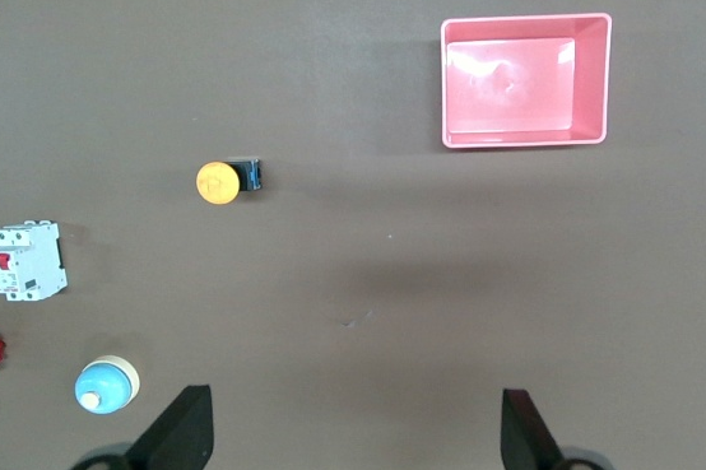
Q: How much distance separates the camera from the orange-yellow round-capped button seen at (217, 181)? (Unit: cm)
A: 44.5 cm
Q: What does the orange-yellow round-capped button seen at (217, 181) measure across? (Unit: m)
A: 0.038 m
